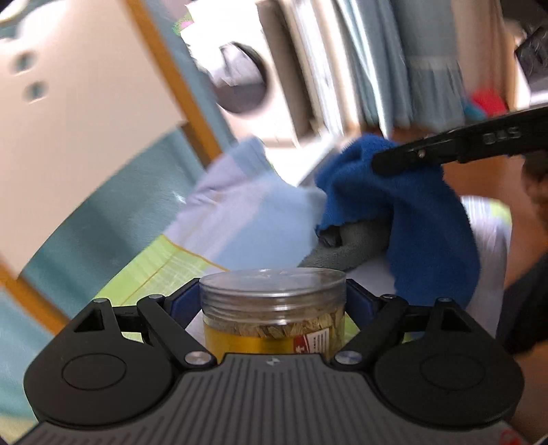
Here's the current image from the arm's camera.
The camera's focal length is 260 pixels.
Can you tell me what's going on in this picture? A black gripper holds a shiny, round container in front of a tilted, blurry scene with blue cloth and a dark robotic-looking hand or arm at the right.
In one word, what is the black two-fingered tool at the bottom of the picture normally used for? Gripping
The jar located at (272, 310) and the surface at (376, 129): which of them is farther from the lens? surface at (376, 129)
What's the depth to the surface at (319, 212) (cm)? 30.8
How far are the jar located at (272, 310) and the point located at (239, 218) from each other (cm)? 25.5
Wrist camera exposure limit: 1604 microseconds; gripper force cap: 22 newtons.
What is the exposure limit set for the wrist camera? 1604 microseconds
